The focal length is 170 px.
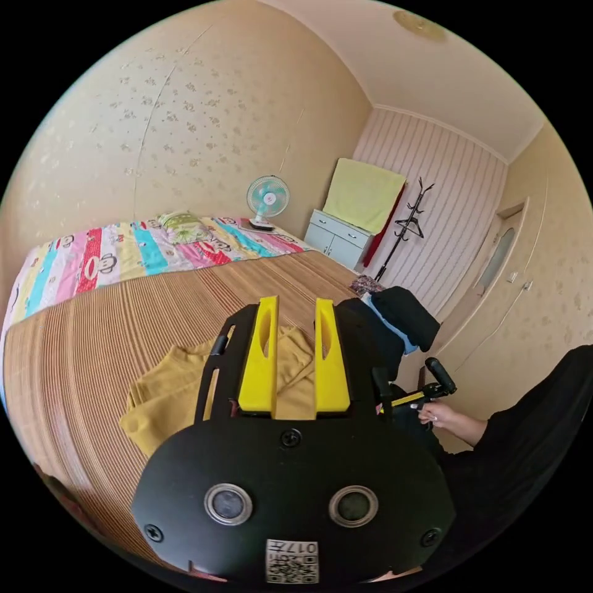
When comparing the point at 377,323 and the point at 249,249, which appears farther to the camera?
the point at 249,249

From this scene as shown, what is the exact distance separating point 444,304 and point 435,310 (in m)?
0.263

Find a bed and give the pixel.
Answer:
[123, 321]

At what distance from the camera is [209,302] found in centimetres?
81.5

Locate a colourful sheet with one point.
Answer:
(92, 262)

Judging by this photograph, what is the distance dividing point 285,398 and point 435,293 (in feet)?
13.115

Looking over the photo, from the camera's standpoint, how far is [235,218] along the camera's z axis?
2243 millimetres

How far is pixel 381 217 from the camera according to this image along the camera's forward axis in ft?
9.490

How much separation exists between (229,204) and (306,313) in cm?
204.0

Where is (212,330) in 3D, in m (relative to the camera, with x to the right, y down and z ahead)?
(-0.374, 0.114, 0.686)

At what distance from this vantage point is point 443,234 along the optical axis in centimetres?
260.2

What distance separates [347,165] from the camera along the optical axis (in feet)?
9.276

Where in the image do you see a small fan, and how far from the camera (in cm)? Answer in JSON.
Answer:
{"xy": [268, 199], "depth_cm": 197.2}

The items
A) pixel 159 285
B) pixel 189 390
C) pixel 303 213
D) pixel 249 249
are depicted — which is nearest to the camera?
pixel 189 390

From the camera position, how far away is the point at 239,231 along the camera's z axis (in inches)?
73.70

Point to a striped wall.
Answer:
[445, 179]

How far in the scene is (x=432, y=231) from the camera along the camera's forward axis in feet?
8.900

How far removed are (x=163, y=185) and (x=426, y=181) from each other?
4339 millimetres

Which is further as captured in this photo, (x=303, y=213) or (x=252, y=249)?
(x=303, y=213)

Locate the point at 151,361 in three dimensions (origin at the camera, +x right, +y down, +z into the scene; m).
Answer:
(-0.525, 0.203, 0.458)

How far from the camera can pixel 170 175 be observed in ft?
4.128
